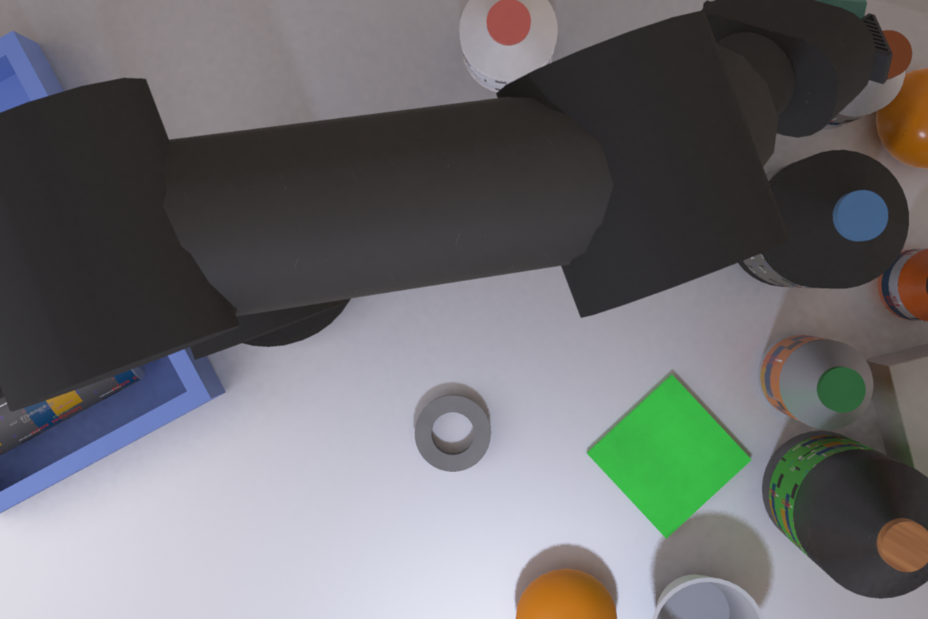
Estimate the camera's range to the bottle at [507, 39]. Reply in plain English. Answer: Close to 4.2 feet.
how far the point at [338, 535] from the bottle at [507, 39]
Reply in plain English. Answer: 1.3 feet
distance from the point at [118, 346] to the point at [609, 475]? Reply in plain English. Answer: Somewhere around 2.4 feet.
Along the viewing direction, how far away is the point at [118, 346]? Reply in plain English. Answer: Approximately 2.5 feet.
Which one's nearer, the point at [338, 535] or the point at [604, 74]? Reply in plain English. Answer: The point at [604, 74] is nearer the lens.
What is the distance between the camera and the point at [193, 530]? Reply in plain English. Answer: That's 4.8 feet.
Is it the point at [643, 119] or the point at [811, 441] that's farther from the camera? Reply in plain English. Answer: The point at [811, 441] is further away.
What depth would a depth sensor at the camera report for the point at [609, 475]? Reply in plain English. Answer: Roughly 4.7 feet.
